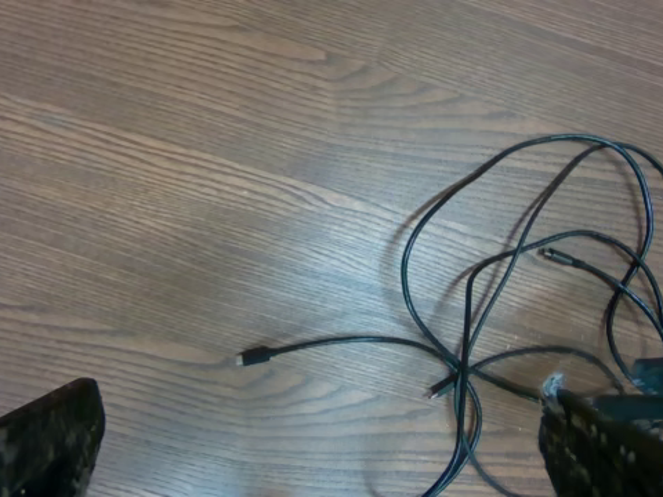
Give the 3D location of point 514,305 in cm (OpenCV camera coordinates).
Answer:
(16.6, 5.2, 40.8)

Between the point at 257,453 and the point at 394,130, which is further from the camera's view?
the point at 394,130

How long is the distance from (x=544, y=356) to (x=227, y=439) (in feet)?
0.95

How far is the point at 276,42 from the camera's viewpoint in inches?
16.00

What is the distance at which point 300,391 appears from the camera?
382 millimetres

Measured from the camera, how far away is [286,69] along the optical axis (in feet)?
1.33

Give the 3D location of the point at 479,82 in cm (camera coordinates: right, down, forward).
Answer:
(14.0, -15.7, 42.4)

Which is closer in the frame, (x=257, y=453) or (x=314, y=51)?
(x=257, y=453)

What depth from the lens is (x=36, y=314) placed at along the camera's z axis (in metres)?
0.36

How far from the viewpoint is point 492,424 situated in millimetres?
397

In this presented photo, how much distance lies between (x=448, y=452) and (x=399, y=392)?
67mm

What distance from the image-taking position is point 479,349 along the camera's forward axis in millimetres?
401

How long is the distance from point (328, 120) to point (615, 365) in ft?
1.14

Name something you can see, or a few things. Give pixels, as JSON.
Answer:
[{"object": "cables", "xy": [466, 318]}]

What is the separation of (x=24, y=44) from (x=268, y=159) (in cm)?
23.2

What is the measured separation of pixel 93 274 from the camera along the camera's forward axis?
0.37 meters

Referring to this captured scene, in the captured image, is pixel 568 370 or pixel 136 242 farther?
pixel 568 370

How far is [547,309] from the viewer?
0.41 meters
